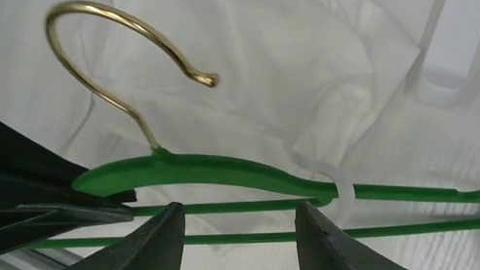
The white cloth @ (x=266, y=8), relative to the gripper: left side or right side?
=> Right
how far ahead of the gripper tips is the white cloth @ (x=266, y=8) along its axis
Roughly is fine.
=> Roughly 21 cm
